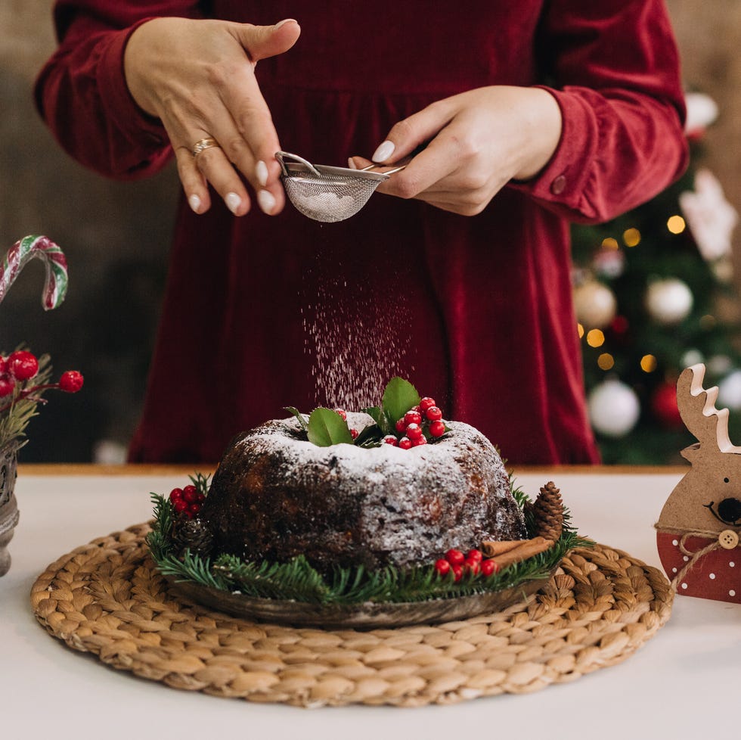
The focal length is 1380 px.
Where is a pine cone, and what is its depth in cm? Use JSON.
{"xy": [548, 512], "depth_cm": 87.7}
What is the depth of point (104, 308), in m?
2.004
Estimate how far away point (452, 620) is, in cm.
79.9
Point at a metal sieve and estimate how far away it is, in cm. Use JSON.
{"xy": [328, 188], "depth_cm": 92.4}
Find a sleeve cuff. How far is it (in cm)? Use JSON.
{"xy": [124, 97], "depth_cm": 105.8}
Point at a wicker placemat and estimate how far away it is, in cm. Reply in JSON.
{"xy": [348, 660], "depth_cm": 74.6}
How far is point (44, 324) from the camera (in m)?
1.978
